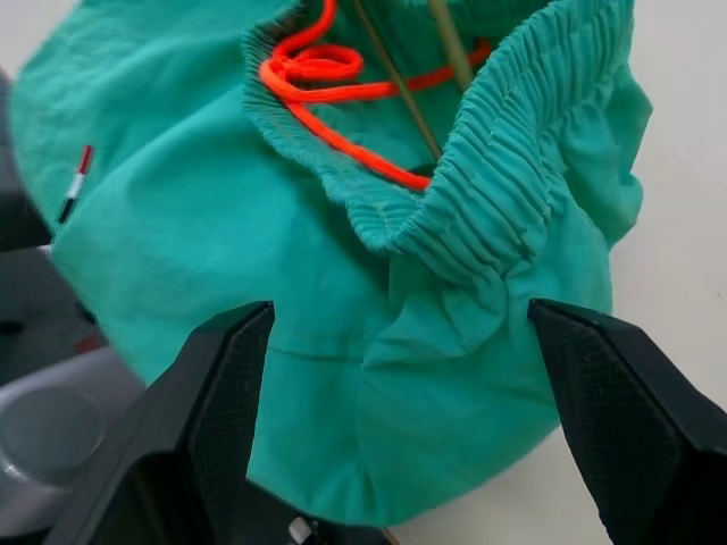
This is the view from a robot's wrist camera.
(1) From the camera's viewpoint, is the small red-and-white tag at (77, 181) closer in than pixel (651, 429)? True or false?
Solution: False.
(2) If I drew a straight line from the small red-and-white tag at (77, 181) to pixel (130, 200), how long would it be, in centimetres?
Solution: 5.1
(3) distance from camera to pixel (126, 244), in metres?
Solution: 0.152
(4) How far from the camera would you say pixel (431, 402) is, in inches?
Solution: 4.4
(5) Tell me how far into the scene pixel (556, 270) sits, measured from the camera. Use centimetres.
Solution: 10.8
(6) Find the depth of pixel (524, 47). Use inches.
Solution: 3.7
